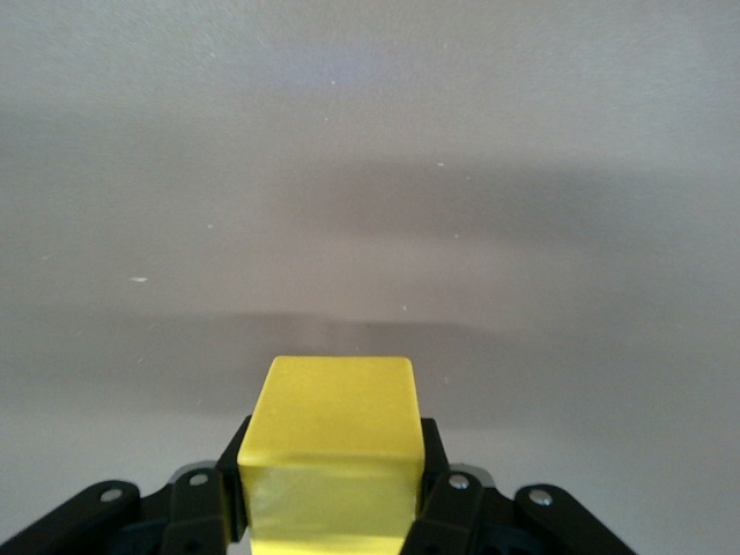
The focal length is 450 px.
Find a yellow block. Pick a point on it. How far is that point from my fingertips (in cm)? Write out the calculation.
Where the fingertips would meet: pixel (343, 442), depth ≈ 16.4 cm
Yellow block: pixel (330, 459), depth ≈ 11.6 cm
Ahead = object depth − fingertip depth = 11.6 − 16.4 = -4.8 cm
Right of the fingertips ≈ 0.0 cm
Down from the fingertips ≈ -1.3 cm
Distance = √(ahead² + right² + down²) = √((-4.8)² + 0.0² + (-1.3)²) = 5.0 cm
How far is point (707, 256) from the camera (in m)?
0.207
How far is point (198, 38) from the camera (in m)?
0.166
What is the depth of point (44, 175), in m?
0.183
